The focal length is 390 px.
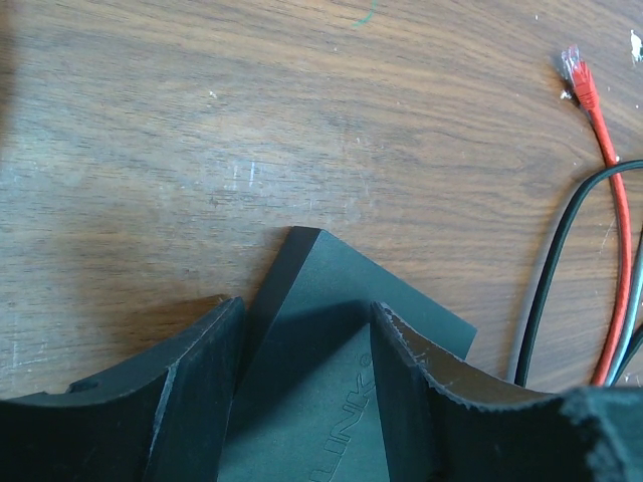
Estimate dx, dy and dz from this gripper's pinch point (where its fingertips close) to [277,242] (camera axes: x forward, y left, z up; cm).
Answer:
(1.3, 1.2, 2.5)

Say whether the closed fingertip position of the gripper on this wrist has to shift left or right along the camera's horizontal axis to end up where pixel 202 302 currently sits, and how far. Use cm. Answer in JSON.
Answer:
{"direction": "left", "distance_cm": 3.9}

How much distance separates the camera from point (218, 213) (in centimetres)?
14.8

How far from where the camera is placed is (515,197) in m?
0.230

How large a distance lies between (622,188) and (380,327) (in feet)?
0.863

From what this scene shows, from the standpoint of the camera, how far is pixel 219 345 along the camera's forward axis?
0.367ft

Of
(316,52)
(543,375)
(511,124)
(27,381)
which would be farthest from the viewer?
(543,375)

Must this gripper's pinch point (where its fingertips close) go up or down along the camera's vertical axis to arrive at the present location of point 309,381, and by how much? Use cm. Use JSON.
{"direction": "down", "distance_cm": 2.7}

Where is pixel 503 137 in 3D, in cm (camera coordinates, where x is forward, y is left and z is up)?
(22.1, -10.0, 6.1)

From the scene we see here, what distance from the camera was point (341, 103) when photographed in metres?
0.170

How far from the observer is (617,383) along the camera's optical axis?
31.0cm

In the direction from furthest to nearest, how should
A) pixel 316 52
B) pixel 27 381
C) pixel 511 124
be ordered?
pixel 511 124
pixel 316 52
pixel 27 381

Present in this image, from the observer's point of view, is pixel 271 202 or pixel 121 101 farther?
pixel 271 202

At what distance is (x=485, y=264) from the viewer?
0.730 ft

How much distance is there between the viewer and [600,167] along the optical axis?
272mm

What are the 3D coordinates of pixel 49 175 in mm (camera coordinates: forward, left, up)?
(122, 88, 22)

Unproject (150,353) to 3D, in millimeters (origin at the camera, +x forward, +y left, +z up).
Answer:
(91, 42, -26)

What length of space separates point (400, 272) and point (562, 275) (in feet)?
0.454

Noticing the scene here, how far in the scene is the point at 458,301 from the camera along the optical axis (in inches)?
8.43

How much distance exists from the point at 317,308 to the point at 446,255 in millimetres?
93

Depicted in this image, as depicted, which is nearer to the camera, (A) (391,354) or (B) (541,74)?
(A) (391,354)

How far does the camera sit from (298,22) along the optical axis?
0.516ft

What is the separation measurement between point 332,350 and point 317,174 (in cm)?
7.3

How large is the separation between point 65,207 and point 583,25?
12.08 inches

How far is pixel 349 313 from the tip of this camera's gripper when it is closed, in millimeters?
17

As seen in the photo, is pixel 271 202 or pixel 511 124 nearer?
pixel 271 202

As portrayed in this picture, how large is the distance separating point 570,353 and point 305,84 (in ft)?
0.837
